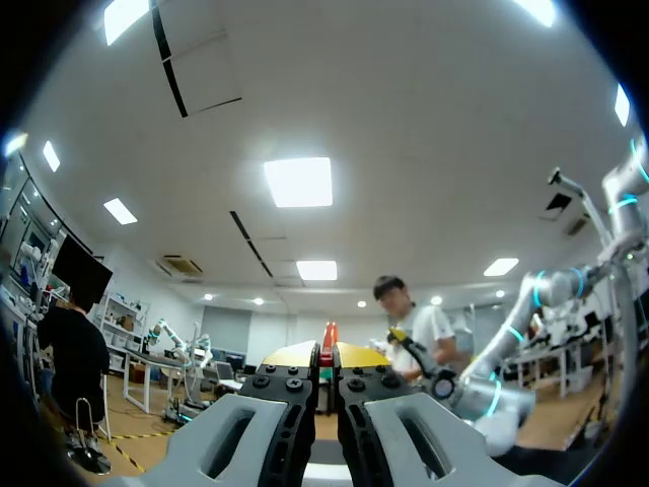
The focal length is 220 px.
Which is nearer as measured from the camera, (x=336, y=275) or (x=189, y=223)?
(x=189, y=223)

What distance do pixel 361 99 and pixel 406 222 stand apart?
5.234ft

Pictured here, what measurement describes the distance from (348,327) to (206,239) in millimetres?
4007

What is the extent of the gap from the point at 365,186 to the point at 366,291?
8.588 feet

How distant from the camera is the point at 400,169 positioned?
181.9 centimetres

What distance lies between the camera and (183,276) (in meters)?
3.985

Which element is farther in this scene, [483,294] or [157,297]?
[483,294]

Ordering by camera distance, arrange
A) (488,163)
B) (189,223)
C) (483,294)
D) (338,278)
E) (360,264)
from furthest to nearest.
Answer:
(483,294), (338,278), (360,264), (189,223), (488,163)

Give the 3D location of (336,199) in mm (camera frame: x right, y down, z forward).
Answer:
(69, -537, 2191)

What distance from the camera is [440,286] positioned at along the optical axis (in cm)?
415.7

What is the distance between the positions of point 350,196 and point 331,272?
1.740 metres

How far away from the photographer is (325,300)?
183.04 inches

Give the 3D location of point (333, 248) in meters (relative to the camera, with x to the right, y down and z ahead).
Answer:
(0.050, -0.042, 2.993)

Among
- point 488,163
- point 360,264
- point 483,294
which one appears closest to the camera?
point 488,163

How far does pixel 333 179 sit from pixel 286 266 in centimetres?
192.5

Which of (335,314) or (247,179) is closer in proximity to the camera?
(247,179)

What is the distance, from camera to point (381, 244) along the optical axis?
290.2 centimetres

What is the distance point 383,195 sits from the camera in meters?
2.121

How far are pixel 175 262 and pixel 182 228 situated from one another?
132.2 centimetres

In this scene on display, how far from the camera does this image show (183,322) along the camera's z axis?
465.8cm

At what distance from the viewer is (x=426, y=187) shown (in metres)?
1.978

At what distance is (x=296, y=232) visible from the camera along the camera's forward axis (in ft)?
8.831

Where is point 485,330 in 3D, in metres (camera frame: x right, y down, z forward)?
(4.296, 2.184, 4.497)
